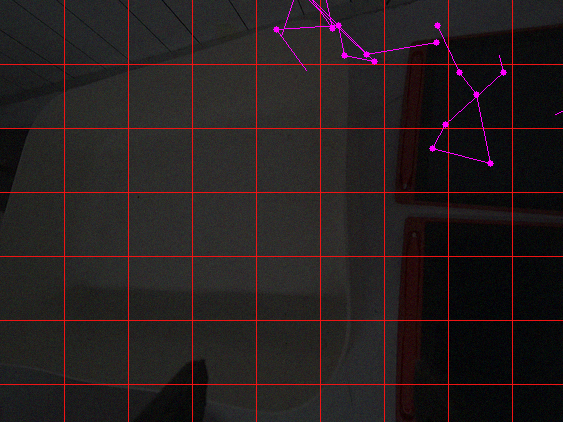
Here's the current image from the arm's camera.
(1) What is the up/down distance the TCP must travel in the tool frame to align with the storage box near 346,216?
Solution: I'd say 0.2 cm up.
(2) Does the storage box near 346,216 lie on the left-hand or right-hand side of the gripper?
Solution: Right.
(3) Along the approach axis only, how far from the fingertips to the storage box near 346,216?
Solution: About 9.6 cm along the axis.
